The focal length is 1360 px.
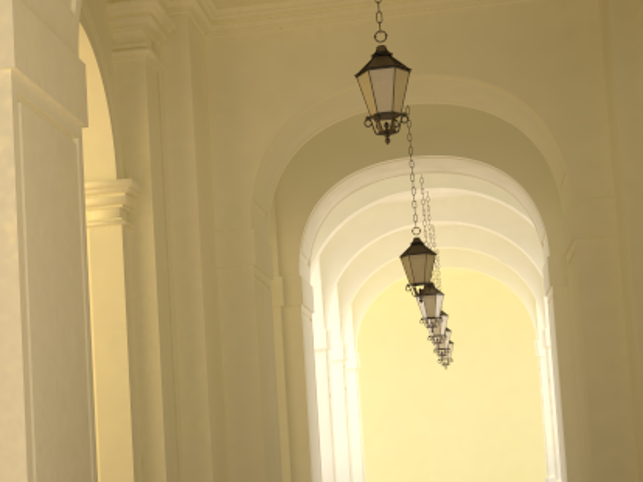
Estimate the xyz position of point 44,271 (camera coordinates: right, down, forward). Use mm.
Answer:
(-1598, 173, 7737)

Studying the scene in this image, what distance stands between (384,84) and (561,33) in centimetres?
436

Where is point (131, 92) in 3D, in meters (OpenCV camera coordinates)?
(-2.02, -1.57, 14.42)

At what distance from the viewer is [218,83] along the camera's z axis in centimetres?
1618

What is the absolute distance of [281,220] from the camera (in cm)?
2046

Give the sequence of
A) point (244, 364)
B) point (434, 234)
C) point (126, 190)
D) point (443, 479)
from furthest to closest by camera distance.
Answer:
point (443, 479) > point (434, 234) > point (244, 364) > point (126, 190)

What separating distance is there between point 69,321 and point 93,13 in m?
6.38

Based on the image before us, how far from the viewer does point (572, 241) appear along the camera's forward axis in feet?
51.3

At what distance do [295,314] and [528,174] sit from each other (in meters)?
3.91

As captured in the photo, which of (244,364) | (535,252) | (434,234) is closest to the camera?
(244,364)

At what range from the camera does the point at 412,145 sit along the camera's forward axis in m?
20.4

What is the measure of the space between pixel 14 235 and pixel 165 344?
23.1 ft

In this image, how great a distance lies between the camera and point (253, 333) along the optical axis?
15.7 metres

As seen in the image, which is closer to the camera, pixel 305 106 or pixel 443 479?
pixel 305 106

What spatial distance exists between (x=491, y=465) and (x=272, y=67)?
27284 millimetres

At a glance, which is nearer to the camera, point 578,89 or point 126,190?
point 126,190

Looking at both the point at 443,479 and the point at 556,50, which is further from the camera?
the point at 443,479

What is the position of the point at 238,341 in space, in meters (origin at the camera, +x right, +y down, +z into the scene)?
(-0.96, 1.16, 15.70)

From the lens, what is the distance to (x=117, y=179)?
1376 cm

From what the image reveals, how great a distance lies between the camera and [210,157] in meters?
16.0

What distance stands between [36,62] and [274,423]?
9295 mm

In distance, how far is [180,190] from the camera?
15011 mm

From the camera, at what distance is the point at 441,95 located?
55.3 feet
